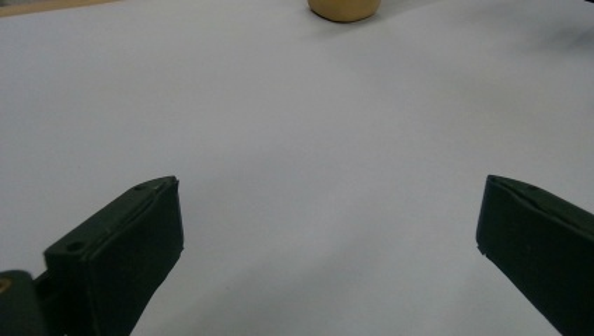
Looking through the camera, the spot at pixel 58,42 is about 25 cm away.
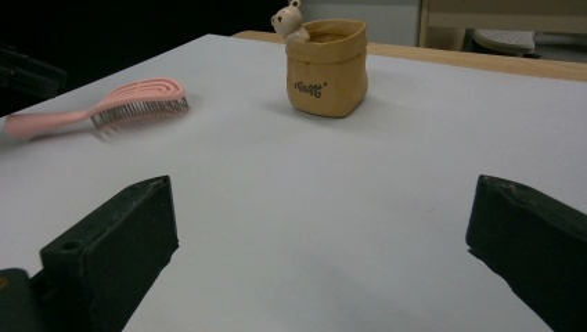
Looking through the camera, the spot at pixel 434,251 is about 17 cm away.
